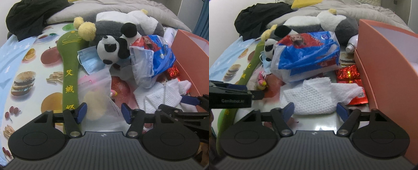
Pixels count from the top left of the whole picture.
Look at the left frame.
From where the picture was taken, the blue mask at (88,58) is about 0.236 m away.
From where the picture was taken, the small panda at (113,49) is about 0.181 m away.
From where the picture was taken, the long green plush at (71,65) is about 0.205 m away.
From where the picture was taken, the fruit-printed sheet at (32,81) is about 0.216 m away.
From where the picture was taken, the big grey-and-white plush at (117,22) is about 0.212 m away.
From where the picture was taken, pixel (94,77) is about 0.186 m away.
